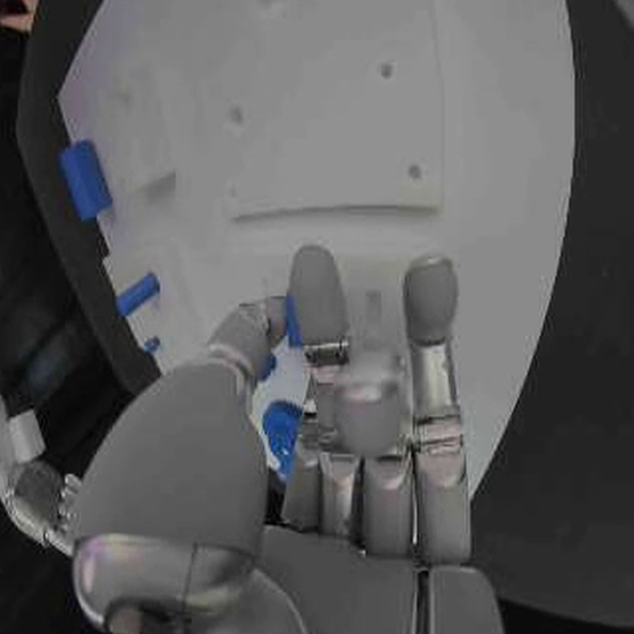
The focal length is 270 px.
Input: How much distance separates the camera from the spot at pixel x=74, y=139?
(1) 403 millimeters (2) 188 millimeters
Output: (2) 188 millimeters
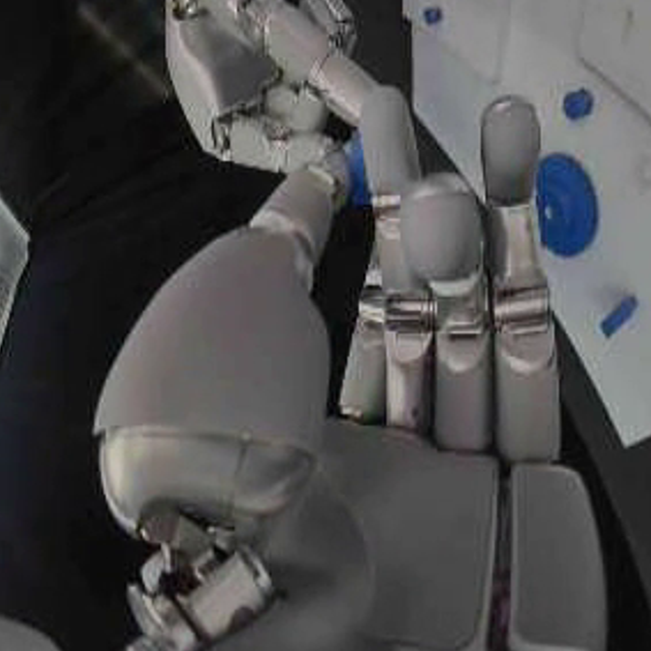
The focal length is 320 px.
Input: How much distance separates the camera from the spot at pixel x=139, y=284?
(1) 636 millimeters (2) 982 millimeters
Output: (2) 982 millimeters
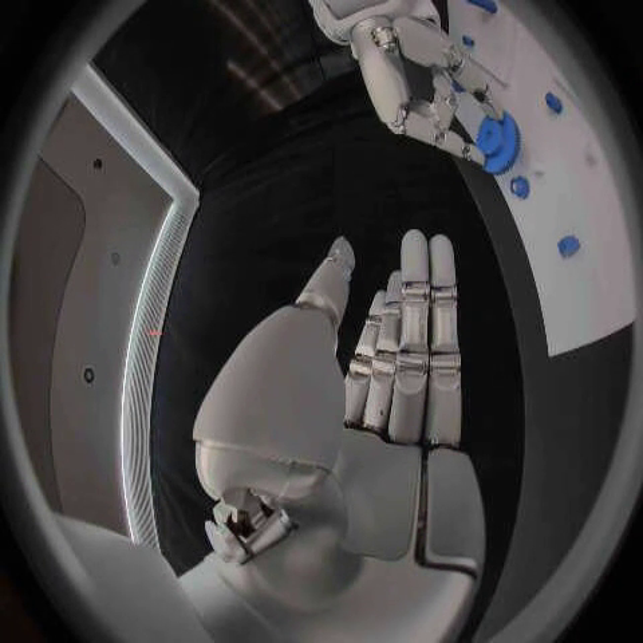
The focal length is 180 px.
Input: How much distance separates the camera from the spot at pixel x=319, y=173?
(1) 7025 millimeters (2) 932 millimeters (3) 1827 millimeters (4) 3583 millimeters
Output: (2) 932 millimeters
